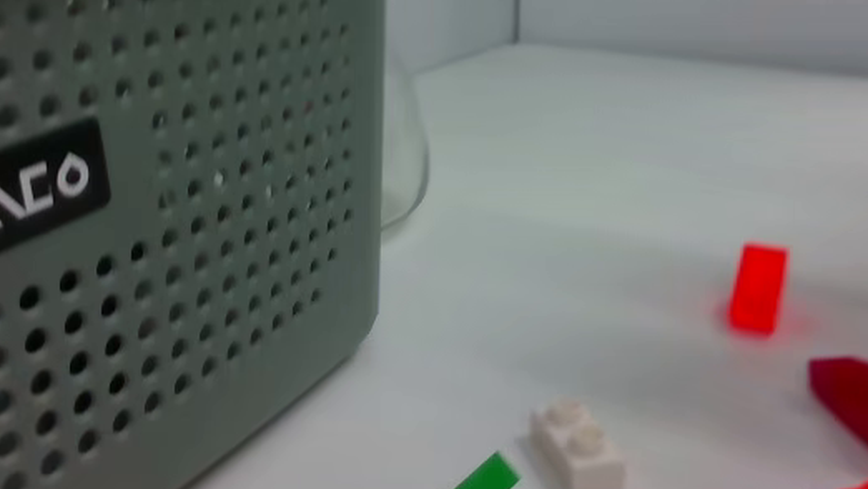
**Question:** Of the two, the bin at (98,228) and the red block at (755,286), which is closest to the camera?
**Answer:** The bin

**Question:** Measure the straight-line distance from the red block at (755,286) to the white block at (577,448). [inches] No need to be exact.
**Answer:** Around 5 inches

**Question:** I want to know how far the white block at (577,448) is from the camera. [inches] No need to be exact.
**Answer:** Around 11 inches

